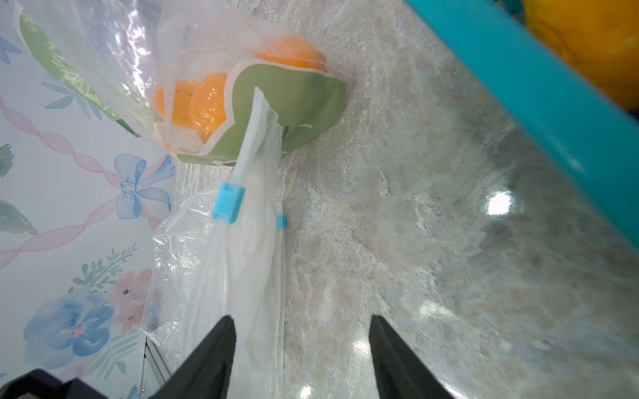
Query: I want to know the distance between the gripper fingertips and the teal basket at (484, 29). Give it in millimeters. Digits only.
Result: 117
